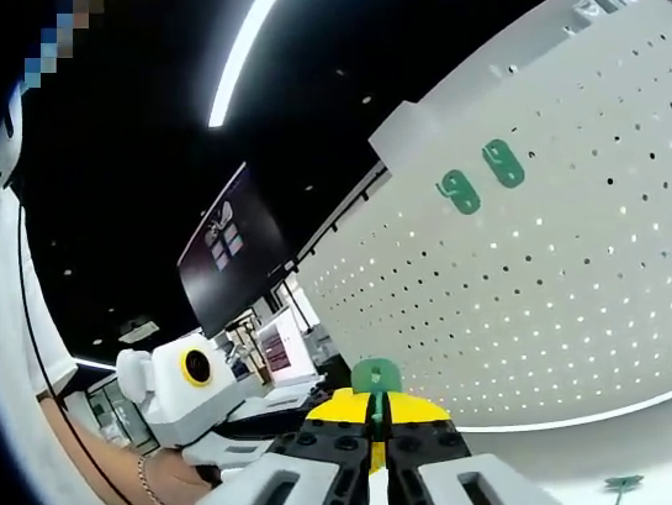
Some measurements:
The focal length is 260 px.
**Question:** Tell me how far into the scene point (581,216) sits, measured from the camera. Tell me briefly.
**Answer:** Maybe 140 millimeters.

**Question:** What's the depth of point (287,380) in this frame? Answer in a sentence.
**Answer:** Its depth is about 836 millimeters.

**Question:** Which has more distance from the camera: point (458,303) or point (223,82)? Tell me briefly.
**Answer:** Probably point (223,82).

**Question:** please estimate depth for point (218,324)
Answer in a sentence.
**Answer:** It's about 866 millimeters away.

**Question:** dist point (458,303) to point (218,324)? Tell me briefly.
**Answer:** Estimated: 855 millimeters.

